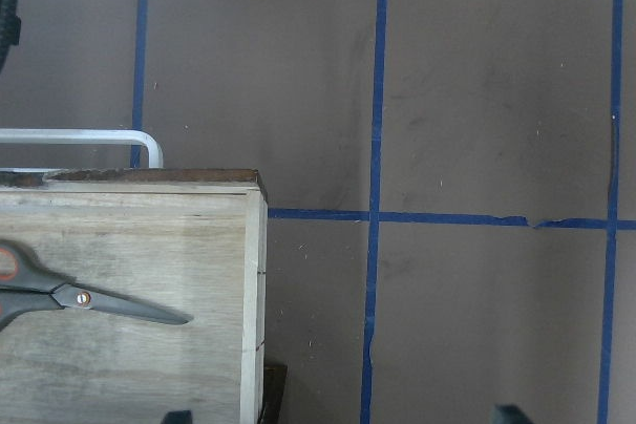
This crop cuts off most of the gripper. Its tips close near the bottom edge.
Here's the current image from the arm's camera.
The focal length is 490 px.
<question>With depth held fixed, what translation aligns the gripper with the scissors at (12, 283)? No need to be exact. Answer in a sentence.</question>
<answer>The gripper is lined up with the scissors at (12, 283) once it moves 9in to the left and 0in up.</answer>
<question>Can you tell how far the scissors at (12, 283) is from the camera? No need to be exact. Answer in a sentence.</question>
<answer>The estimated depth of the scissors at (12, 283) from the camera is 14in.</answer>
